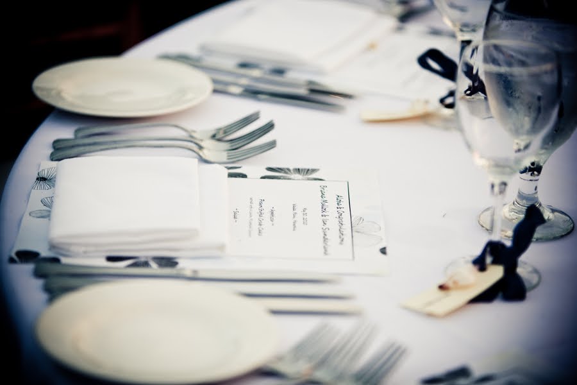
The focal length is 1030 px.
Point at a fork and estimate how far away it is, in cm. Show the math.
Position in the image: (169, 143)
Opposite edges: (54, 151), (273, 147)
Apparent span = sqrt((273 - 54)^2 + (151 - 147)^2) = 219 px
True span ≈ 19.6 cm
Distance from the camera = focal length * true span / apparent span = 1030 * 19.6 / 219 = 92.2 cm
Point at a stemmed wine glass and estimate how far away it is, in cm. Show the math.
Position in the image: (505, 113)
Opposite edges: (505, 40), (526, 288)
Apparent span = sqrt((526 - 505)^2 + (288 - 40)^2) = 249 px
True span ≈ 17.8 cm
Distance from the camera = focal length * true span / apparent span = 1030 * 17.8 / 249 = 73.6 cm
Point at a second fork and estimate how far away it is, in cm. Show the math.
Position in the image: (192, 140)
Opposite edges: (52, 144), (273, 126)
Apparent span = sqrt((273 - 52)^2 + (144 - 126)^2) = 222 px
True span ≈ 20.2 cm
Distance from the camera = focal length * true span / apparent span = 1030 * 20.2 / 222 = 93.7 cm
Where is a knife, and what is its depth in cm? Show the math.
Position in the image: (251, 290)
Opposite edges: (46, 280), (359, 308)
Apparent span = sqrt((359 - 46)^2 + (308 - 280)^2) = 314 px
True span ≈ 22.4 cm
Distance from the camera = focal length * true span / apparent span = 1030 * 22.4 / 314 = 73.5 cm
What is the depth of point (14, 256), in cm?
76.4
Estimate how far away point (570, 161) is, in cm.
96.0
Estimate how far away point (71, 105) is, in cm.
99.3
